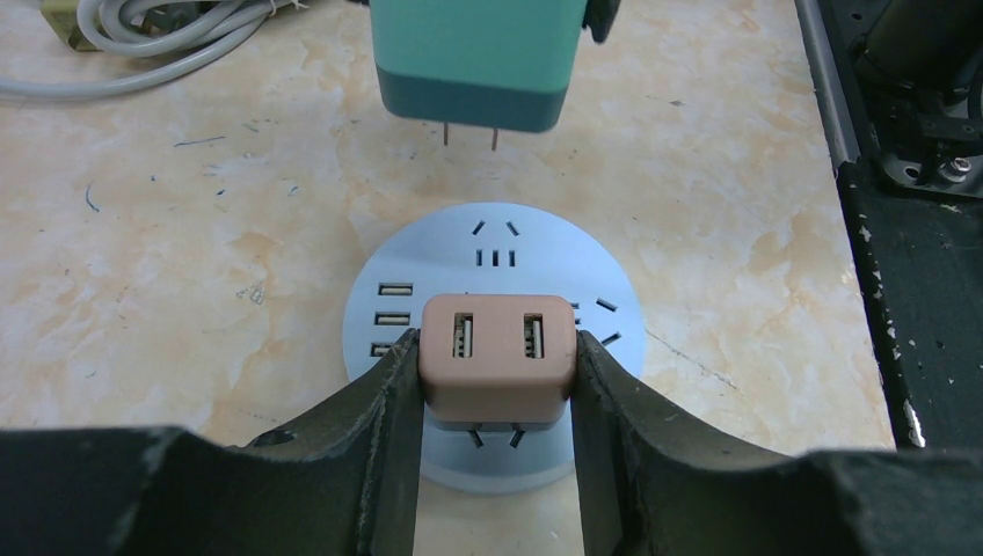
The round blue socket at (499,248) — depth? Measure in inches. Tell me briefly.
The round blue socket at (499,248) lies at roughly 7.6 inches from the camera.

Is the gripper's aim off the round blue socket at (499,248) by no more than 1 inch? Write 1 for yes and 0 for no.
1

From the wrist camera view, how far is the pink plug at (499,353) from the fingertips? Measure in inches. Tell me briefly.
The Euclidean distance from the gripper fingertips to the pink plug at (499,353) is 1.0 inches.

